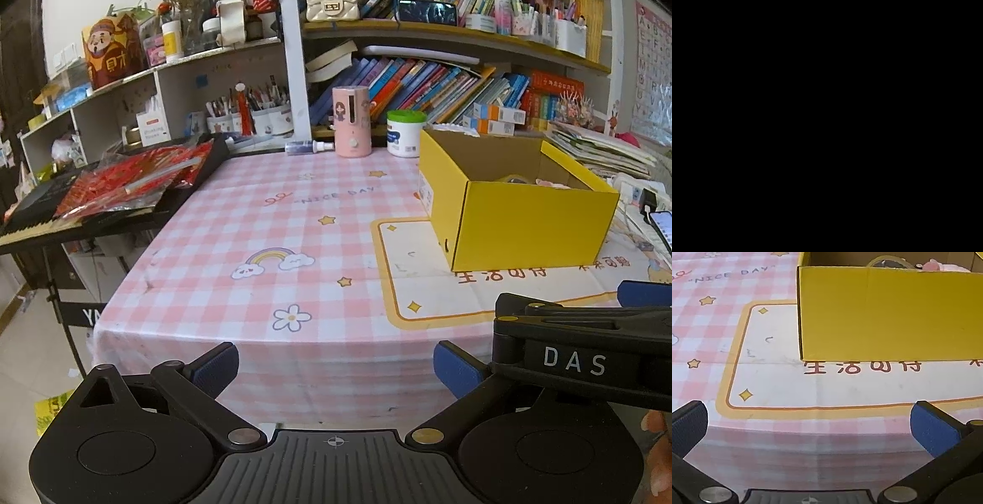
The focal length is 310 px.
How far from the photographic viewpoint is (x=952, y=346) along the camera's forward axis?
348 mm

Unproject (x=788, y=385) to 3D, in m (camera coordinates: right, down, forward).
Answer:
(-0.042, 0.008, 0.336)

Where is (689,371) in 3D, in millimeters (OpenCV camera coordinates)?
(-161, -3, 344)

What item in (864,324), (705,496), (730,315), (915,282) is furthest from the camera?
(730,315)

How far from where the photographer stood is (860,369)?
14.00 inches

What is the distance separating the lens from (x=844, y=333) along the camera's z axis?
33.2 cm

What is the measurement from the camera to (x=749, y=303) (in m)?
0.45

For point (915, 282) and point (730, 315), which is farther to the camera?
point (730, 315)

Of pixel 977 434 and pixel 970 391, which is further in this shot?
pixel 970 391

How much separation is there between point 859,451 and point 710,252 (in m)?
0.52

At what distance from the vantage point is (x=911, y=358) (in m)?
0.36

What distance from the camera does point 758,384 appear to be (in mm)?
335

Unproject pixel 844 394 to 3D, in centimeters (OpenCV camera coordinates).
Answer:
(1.7, 1.7, 33.0)

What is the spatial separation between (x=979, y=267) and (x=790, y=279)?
0.984ft

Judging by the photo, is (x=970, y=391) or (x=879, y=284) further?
(x=970, y=391)

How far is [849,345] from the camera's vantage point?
346mm

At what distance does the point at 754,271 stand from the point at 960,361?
0.37m

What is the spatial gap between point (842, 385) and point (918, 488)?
0.898 ft

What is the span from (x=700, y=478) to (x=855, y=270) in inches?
9.93

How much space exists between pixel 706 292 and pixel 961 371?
397 mm

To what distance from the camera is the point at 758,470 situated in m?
0.32

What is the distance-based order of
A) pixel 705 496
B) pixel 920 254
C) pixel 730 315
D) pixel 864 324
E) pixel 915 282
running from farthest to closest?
pixel 920 254, pixel 730 315, pixel 864 324, pixel 915 282, pixel 705 496

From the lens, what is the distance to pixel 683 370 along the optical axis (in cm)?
34.5
